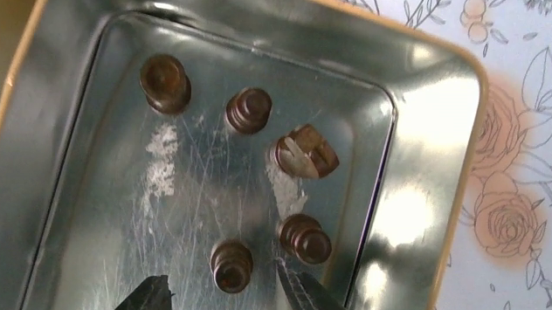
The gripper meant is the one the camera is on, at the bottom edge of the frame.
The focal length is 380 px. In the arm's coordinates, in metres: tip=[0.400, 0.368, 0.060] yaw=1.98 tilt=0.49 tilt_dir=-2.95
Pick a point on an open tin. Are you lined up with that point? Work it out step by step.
Open tin: pixel (58, 133)
Going straight down, the gripper lands at: (224, 271)
Offset right in the picture ≈ -0.056 m
Offset up in the picture ≈ 0.045 m
Picture right, in the arm's axes = (cos(yaw), sin(yaw)) = (cos(1.98), sin(1.98)) = (-0.398, 0.917)
Picture up, in the arm's axes = (-sin(yaw), cos(yaw)) = (-0.917, -0.398)
Move = offset right * picture right + offset up * picture up = -0.056 * (-0.398, 0.917) + 0.045 * (-0.917, -0.398) = (-0.019, -0.069) m
Target = tip + move = (0.400, 0.368) + (-0.019, -0.069) = (0.381, 0.299) m
Length of the move = sqrt((-0.019)^2 + (-0.069)^2) = 0.072 m
Lined up (within 0.02 m)? 0.072 >= 0.02, so no
